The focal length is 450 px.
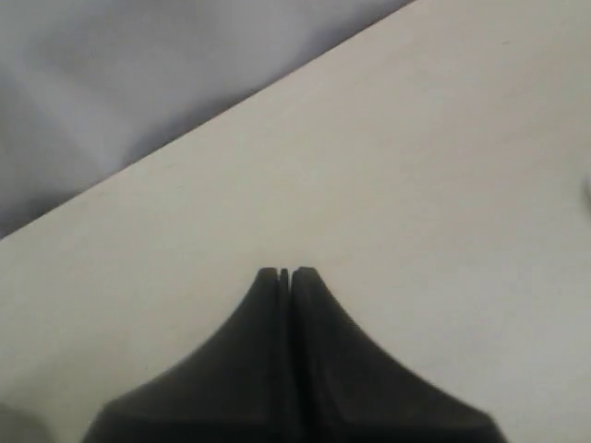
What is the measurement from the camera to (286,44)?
1.248ft

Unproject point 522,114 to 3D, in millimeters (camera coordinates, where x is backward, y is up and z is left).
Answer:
(-304, 57, -151)

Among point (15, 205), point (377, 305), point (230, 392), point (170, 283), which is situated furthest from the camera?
point (15, 205)

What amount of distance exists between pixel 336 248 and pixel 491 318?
94 millimetres

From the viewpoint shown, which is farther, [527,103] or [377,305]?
[527,103]

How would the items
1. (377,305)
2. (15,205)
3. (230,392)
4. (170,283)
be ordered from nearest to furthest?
(230,392), (377,305), (170,283), (15,205)

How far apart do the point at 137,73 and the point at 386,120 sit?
0.608ft

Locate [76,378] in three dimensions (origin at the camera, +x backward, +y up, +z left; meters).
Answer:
(-0.284, -0.110, 0.134)

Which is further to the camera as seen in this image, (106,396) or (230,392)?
(106,396)

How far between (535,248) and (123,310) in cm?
25.4

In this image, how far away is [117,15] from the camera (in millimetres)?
302

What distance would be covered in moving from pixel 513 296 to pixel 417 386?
0.203 m

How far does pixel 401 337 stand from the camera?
245 millimetres

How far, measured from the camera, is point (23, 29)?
0.922ft

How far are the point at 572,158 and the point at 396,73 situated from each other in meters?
0.139

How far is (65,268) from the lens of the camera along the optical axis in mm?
335

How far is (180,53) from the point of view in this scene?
1.116 ft

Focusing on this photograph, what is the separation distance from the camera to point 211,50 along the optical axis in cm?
35.1

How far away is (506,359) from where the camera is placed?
22.7cm

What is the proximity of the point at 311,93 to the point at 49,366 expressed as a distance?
0.268m

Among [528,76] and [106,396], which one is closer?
[106,396]

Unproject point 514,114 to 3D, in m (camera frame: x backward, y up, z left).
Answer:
(-0.305, 0.057, -0.147)

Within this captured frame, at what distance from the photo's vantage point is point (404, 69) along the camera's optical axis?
0.354 meters
